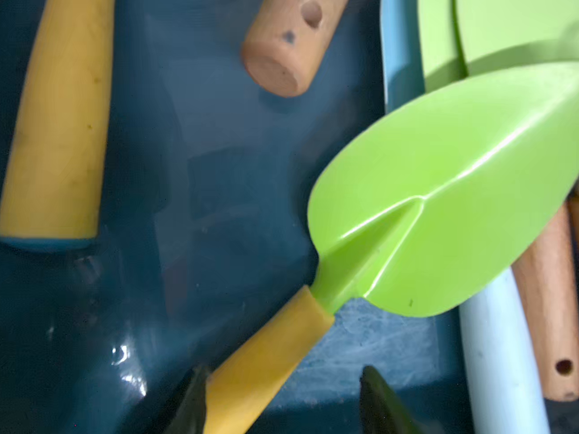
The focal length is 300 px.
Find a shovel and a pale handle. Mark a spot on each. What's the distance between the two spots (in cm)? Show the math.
Shovel: pixel (433, 199), depth ≈ 10.0 cm
Pale handle: pixel (290, 32), depth ≈ 8.1 cm
Offset in the image plane ≈ 6.4 cm
Depth offset = 10.0 - 8.1 = 1.9 cm
Distance = √(offset in the image plane² + depth offset²) = √(6.4² + 1.9²) = 6.7 cm
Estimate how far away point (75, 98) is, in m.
0.090
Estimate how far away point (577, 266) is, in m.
0.114
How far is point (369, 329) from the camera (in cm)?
13.4
